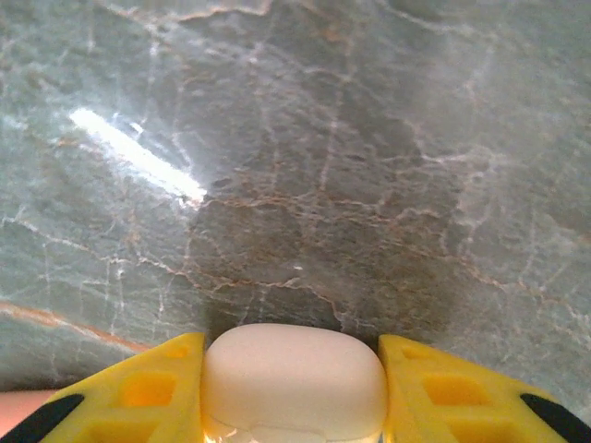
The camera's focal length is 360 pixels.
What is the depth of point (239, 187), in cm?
7.7
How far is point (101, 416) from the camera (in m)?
0.057
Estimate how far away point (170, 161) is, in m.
0.076
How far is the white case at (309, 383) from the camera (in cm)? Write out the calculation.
True size ≈ 3.7 cm
Opposite edges: (202, 383), (385, 383)
Apparent size = 385 − 202 = 183 px
Depth = focal length × true size ÷ apparent size = 360 × 3.7 ÷ 183 = 7.3 cm
